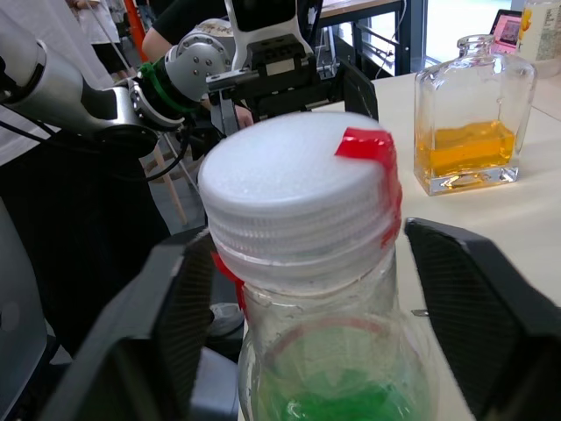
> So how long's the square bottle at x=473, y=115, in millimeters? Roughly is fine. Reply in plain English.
around 148 millimeters
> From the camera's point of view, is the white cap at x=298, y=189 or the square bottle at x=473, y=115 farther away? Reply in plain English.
Farther: the square bottle
